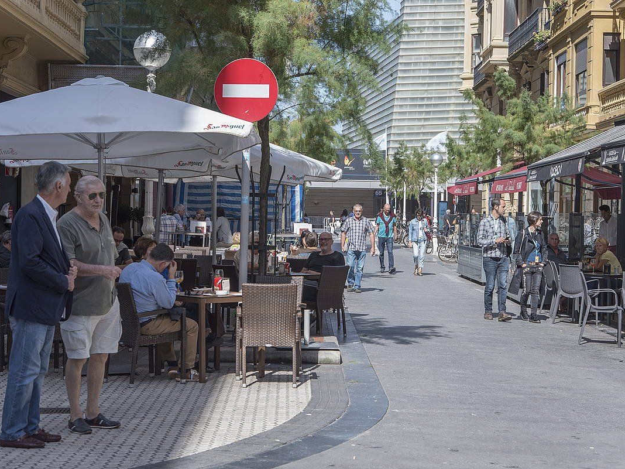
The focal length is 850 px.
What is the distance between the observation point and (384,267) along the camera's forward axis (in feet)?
85.7

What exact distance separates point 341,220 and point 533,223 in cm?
4748

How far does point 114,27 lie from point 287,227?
9501 mm

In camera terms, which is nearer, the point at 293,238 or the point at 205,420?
the point at 205,420

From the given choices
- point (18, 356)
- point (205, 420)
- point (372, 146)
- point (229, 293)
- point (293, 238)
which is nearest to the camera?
point (18, 356)

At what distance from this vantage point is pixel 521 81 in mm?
36856

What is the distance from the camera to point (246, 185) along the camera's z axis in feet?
29.1

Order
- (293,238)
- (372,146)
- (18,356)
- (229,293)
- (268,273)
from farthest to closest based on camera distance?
(293,238) → (372,146) → (268,273) → (229,293) → (18,356)

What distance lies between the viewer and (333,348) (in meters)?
9.23

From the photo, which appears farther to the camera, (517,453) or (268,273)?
(268,273)

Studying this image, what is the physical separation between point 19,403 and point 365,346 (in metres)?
5.72

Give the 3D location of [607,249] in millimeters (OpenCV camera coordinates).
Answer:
(4860, 241, 14100)

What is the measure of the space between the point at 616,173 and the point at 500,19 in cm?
2513

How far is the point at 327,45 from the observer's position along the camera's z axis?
1102cm

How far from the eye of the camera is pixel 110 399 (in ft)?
23.5

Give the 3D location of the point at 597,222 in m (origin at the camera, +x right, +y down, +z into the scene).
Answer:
(5.22, -0.21, 15.66)

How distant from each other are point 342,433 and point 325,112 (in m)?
7.28

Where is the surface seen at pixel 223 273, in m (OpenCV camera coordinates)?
(-1.14, 0.51, 11.03)

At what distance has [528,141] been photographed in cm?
2592

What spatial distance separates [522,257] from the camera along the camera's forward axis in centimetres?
1398

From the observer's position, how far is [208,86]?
11279 millimetres

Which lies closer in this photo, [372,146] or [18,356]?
[18,356]

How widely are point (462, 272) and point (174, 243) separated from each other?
7.87 metres
